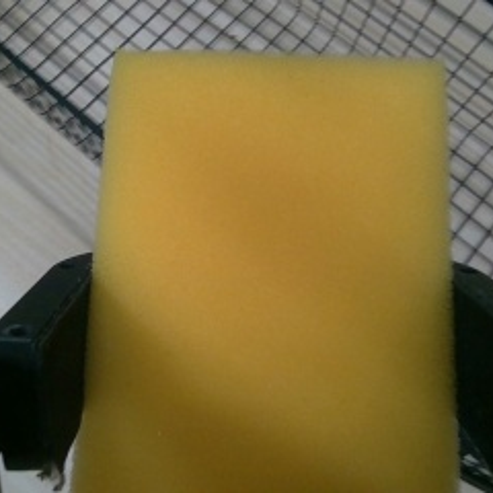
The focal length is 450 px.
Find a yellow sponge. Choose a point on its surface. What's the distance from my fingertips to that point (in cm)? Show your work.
Where the fingertips would meet: at (250, 272), depth ≈ 11.2 cm
Yellow sponge: at (274, 270), depth ≈ 7.5 cm
Forward = object depth − fingertip depth = 7.5 − 11.2 = -3.7 cm
Right of the fingertips ≈ 0.1 cm
Down from the fingertips ≈ -0.3 cm
Distance = √(forward² + right² + down²) = √((-3.7)² + 0.1² + (-0.3)²) = 3.7 cm
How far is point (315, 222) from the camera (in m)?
0.075
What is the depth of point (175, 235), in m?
0.075
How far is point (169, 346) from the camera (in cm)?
7.3
